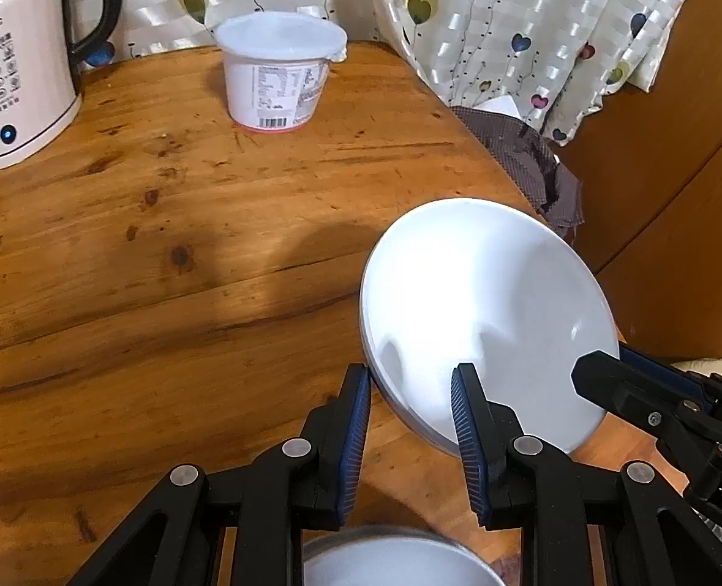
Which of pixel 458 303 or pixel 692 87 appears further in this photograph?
pixel 692 87

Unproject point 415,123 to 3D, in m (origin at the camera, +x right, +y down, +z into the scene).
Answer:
(0.056, -0.183, 0.374)

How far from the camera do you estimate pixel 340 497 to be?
73 millimetres

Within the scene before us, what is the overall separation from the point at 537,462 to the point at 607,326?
101 mm

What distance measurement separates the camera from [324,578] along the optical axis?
119 mm

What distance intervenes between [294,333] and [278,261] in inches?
2.11

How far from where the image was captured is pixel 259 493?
0.220ft

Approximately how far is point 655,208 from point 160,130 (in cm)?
96.4

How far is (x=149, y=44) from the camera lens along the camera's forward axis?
353mm

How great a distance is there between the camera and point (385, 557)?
0.404 ft

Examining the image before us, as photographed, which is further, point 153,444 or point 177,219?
point 177,219

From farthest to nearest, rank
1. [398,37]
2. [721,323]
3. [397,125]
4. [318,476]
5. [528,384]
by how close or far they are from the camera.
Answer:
[721,323]
[398,37]
[397,125]
[528,384]
[318,476]

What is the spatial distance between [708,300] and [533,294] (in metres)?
0.844

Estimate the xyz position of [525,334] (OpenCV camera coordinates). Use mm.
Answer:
(78, 20, 167)

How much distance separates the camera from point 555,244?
0.509ft

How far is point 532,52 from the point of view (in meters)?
0.639

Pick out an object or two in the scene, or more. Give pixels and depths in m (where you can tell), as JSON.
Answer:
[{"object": "white plate", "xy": [483, 322], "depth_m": 0.174}, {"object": "white electric kettle", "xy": [17, 70]}, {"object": "white lidded tub", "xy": [278, 74], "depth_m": 0.260}, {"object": "wooden table", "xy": [134, 261], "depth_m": 0.224}]

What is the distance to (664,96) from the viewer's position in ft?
1.807
